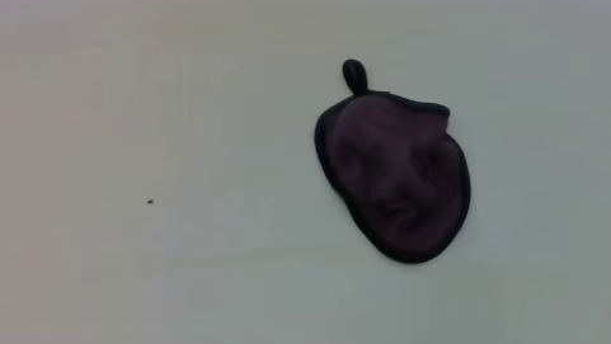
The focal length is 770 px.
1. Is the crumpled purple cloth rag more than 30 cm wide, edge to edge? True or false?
false
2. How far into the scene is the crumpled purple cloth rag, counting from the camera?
roughly 58.3 cm
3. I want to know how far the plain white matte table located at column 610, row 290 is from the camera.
roughly 57.6 cm
